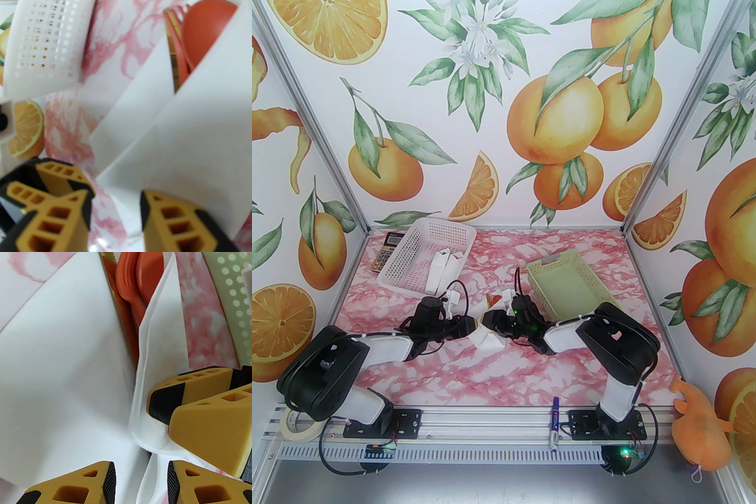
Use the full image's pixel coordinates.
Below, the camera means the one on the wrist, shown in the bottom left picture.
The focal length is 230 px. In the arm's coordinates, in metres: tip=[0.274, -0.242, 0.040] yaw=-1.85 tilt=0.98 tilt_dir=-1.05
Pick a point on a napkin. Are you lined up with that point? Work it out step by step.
Napkin: at (47, 384)
Where the gripper would land if lowered straight down: (80, 447)
Error right in the picture ≈ -0.020 m
Error up in the picture ≈ 0.034 m
Picture right, in the arm's axes = (cos(yaw), sin(yaw)) = (cos(-1.85), sin(-1.85)) = (-0.276, -0.961)
Picture up, in the arm's axes = (-sin(yaw), cos(yaw)) = (0.961, -0.276)
Move = error right × picture right + error up × picture up = -0.020 × (-0.276, -0.961) + 0.034 × (0.961, -0.276) = (0.038, 0.010) m
New position = tip + move = (0.274, -0.242) + (0.038, 0.010) = (0.312, -0.232) m
Distance to move = √(0.038² + 0.010²) = 0.039 m
Lined up (within 0.02 m)? 0.039 ≥ 0.02, so no
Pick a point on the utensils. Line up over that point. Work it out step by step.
Utensils: at (140, 269)
Where the gripper would land if lowered straight down: (80, 447)
Error right in the picture ≈ 0.032 m
Error up in the picture ≈ 0.112 m
Picture right, in the arm's axes = (cos(yaw), sin(yaw)) = (cos(-1.85), sin(-1.85)) = (-0.276, -0.961)
Picture up, in the arm's axes = (-sin(yaw), cos(yaw)) = (0.961, -0.276)
Move = error right × picture right + error up × picture up = 0.032 × (-0.276, -0.961) + 0.112 × (0.961, -0.276) = (0.099, -0.062) m
New position = tip + move = (0.274, -0.242) + (0.099, -0.062) = (0.373, -0.304) m
Distance to move = √(0.099² + (-0.062)²) = 0.117 m
Lined up before the move (within 0.02 m)? 0.117 ≥ 0.02, so no
